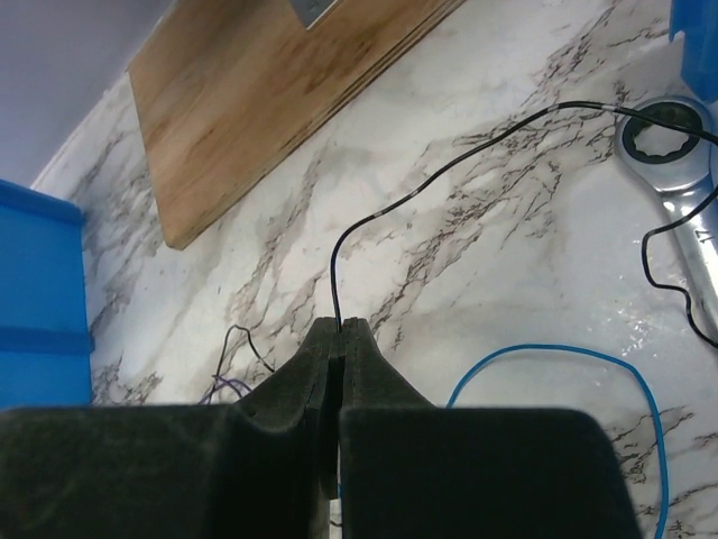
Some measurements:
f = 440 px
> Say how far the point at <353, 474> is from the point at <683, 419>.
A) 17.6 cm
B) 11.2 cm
A) 17.6 cm
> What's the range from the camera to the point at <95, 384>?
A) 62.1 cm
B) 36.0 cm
B) 36.0 cm
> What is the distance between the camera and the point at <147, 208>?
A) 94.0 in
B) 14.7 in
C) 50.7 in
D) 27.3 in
B) 14.7 in
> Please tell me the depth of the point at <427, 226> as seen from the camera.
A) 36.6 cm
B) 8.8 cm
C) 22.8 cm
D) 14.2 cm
C) 22.8 cm
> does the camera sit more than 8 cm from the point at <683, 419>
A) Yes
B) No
A) Yes
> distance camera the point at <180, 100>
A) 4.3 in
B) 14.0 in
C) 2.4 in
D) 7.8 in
B) 14.0 in
